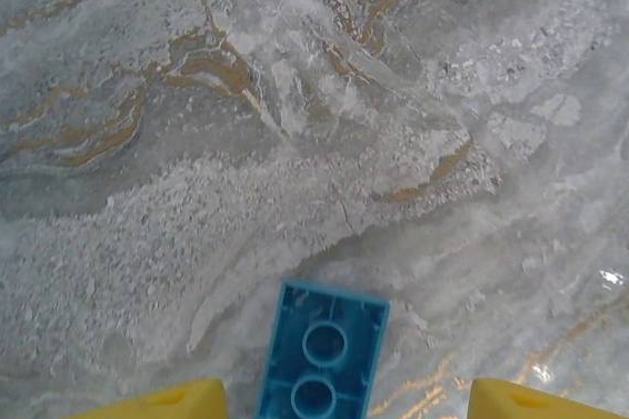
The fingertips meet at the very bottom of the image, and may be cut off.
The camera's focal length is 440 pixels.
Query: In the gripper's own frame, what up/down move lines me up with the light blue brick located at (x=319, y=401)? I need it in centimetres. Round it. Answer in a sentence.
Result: The gripper's vertical error to the light blue brick located at (x=319, y=401), expressed in its own frame, is 3 centimetres down.
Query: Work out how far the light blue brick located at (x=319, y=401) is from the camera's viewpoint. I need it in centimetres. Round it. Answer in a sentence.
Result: The camera is 13 centimetres from the light blue brick located at (x=319, y=401).
